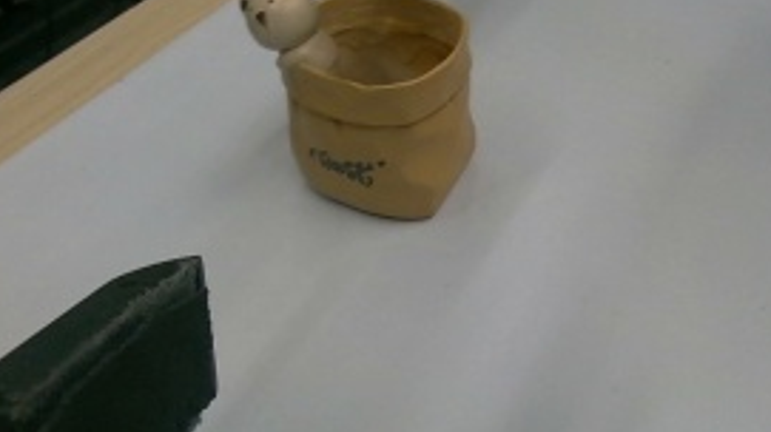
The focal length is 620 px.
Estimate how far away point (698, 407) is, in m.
0.223
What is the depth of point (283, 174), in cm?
31.1
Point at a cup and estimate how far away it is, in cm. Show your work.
Pixel: (385, 103)
Endpoints: (289, 97), (468, 90)
Size in pixels = √((468 - 289)² + (97 - 90)²) = 179 px
True size ≈ 7.3 cm
Depth = focal length · true size / size in pixels = 620 · 7.3 / 179 = 25.3 cm
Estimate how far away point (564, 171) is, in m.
0.303
